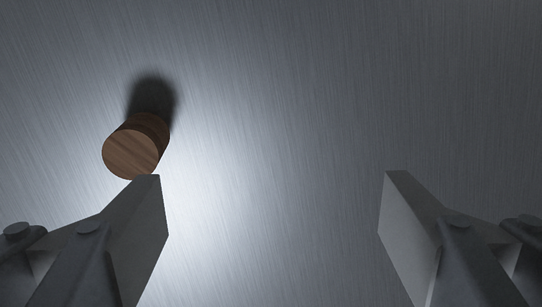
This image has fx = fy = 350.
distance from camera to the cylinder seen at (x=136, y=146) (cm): 19
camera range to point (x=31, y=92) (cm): 21
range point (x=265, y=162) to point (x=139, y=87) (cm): 9
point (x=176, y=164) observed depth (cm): 23
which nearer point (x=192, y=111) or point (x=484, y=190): point (x=192, y=111)
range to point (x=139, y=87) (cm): 21
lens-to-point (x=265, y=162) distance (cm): 24
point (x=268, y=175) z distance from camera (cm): 24
